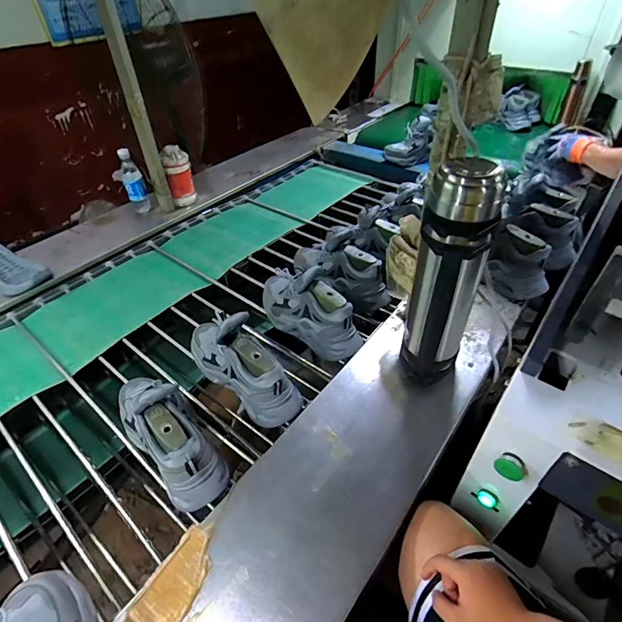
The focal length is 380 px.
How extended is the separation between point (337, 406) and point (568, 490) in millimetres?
368

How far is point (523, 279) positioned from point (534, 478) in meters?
0.495

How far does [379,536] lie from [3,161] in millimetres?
2516

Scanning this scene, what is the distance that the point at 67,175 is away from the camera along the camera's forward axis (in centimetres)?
225.0

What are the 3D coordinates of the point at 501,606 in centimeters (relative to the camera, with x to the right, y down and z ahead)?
(22.0, 34.2, 44.0)

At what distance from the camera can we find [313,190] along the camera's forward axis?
1.481m

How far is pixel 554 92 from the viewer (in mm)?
1794

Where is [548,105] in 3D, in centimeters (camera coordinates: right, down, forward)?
(117.0, -101.6, 186.2)

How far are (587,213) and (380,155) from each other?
0.840 m

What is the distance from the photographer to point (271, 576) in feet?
1.737

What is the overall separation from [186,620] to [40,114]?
97.68 inches

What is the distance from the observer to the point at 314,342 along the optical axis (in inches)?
33.22

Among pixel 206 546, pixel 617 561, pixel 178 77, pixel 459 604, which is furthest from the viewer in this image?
pixel 178 77

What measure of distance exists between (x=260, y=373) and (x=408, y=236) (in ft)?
1.276

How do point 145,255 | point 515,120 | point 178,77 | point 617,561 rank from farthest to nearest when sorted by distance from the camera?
point 515,120
point 178,77
point 145,255
point 617,561

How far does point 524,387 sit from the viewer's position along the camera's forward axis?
0.567m

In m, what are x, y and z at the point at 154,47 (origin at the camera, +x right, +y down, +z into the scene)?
(-0.579, -0.976, 1.406)

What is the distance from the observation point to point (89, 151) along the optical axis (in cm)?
226.8

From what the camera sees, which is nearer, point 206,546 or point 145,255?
point 206,546

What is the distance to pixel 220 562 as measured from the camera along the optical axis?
54.2 centimetres

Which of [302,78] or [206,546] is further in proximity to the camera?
[206,546]

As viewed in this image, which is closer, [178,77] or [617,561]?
[617,561]

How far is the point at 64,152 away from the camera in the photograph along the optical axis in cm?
219.2
